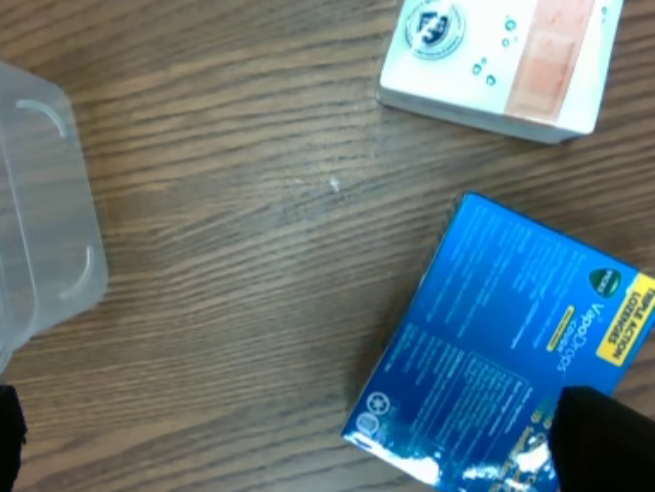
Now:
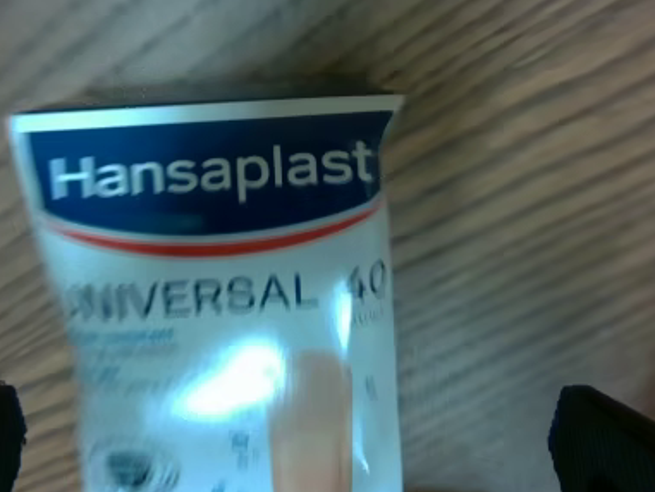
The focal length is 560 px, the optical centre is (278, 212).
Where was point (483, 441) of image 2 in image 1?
[639, 181]
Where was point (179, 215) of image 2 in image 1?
out of view
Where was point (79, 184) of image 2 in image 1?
out of view
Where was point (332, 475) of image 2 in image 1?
[557, 79]
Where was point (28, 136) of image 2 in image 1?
out of view
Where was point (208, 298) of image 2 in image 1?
out of view
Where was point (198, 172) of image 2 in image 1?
out of view
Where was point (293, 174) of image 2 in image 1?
out of view
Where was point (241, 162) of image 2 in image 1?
out of view
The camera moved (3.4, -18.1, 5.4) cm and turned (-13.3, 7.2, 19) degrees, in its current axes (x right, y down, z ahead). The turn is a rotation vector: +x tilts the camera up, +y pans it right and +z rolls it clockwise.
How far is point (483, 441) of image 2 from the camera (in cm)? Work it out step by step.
Same point in image 1: (639, 181)
Lens distortion: small
Without the rotation = (639, 181) rotated by (13.3, -7.2, -19) degrees = (516, -51)
Parallax in y = -51 − 441 = -492 px
Pixels from centre = -51 − 212 = -263 px
Depth = (focal length × move down − pixels from centre × move ahead) / parallax = (560 × (-18.1) − (-263) × 5.4) / (-492) = (-10136 − (-1420.2)) / (-492) = -8715.8 / (-492) = 17.7 cm
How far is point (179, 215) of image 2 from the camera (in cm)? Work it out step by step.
Same point in image 1: out of view, so can't triangulate
Depth by eye ≈ 11.1 cm
